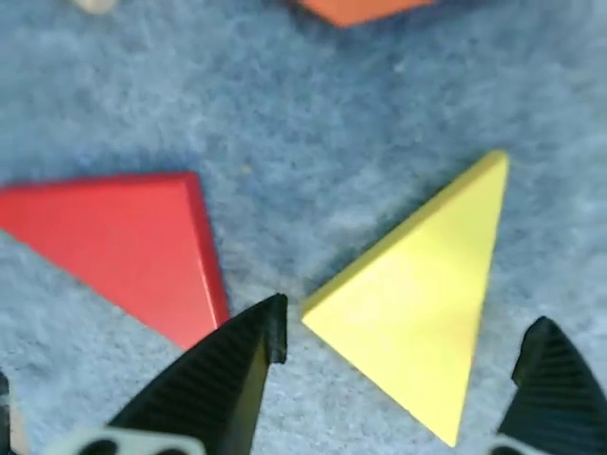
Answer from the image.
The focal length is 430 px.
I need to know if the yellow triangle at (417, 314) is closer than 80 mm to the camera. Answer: no
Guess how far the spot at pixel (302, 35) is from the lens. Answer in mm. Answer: The camera is 99 mm from the spot at pixel (302, 35).
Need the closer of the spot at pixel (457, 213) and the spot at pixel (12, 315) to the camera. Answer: Pretty sure it's the spot at pixel (457, 213).
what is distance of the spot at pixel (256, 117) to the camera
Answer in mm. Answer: Approximately 108 mm.
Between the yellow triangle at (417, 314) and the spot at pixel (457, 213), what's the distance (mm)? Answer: That's roughly 31 mm.
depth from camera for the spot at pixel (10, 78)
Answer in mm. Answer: Around 112 mm.
